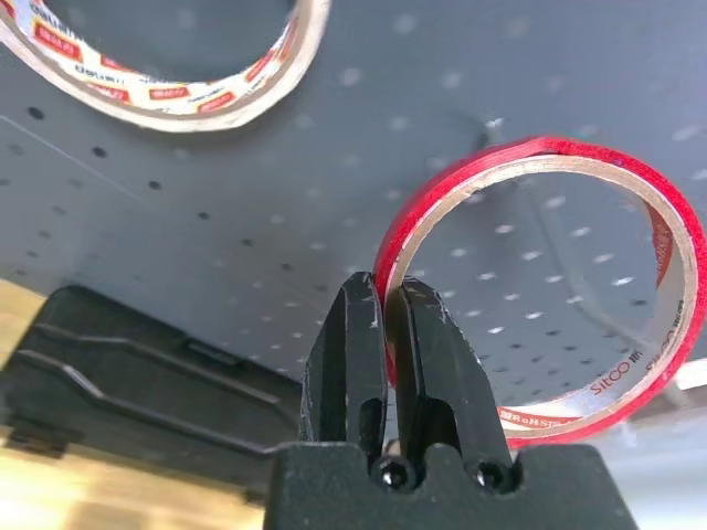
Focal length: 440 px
Prompt: what is distance of point (x=298, y=53) to the camera
In m, please.
Response: About 0.130 meters.

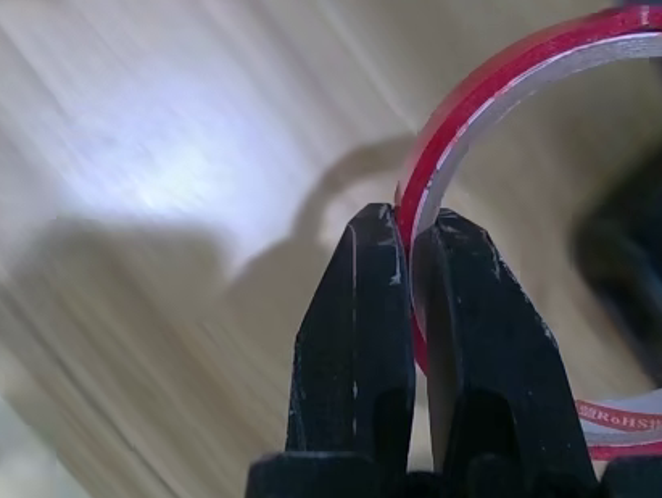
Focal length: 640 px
Prompt: what is distance of point (x=598, y=389) to the camera
In m, please.
Response: About 0.218 meters.

